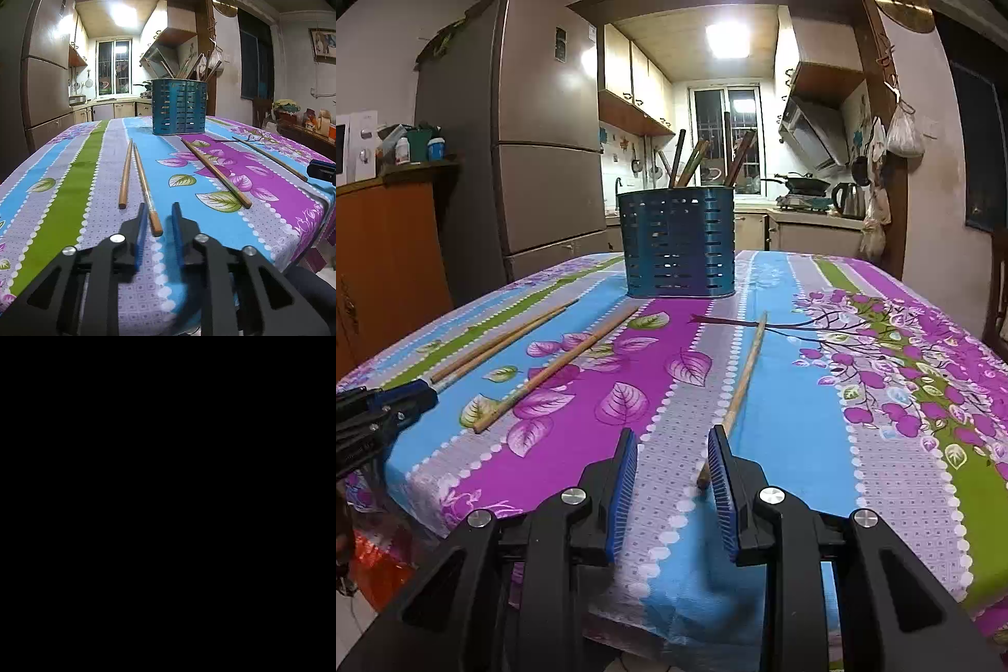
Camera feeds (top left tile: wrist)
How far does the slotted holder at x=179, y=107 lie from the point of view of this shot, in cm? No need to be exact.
35 cm
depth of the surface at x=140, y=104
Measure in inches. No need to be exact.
83 in
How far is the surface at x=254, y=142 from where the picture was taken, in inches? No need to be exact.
13 in
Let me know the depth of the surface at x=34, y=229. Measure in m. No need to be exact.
0.09 m
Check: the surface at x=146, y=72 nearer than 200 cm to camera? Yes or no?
no
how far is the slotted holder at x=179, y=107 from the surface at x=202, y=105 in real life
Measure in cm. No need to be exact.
6 cm
